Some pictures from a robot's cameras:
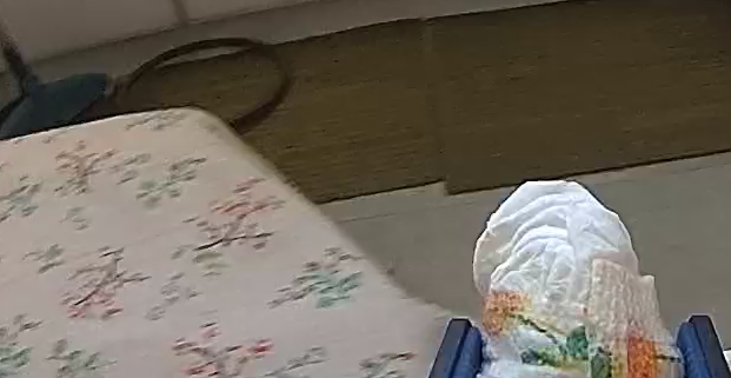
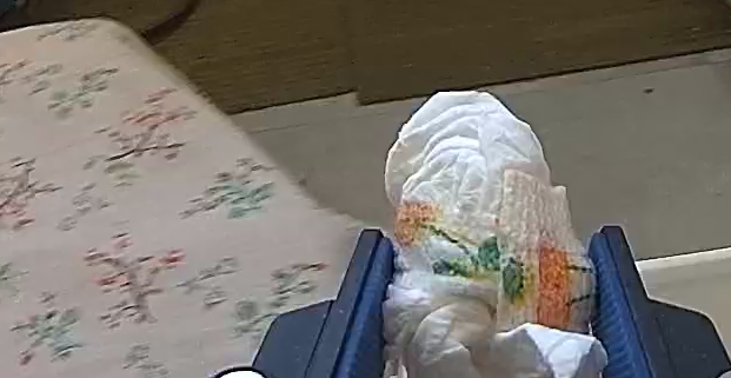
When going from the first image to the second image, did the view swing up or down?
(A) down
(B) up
(A) down
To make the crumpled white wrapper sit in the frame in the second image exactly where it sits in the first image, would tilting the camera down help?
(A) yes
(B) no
(B) no
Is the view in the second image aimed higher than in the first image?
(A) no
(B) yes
(A) no
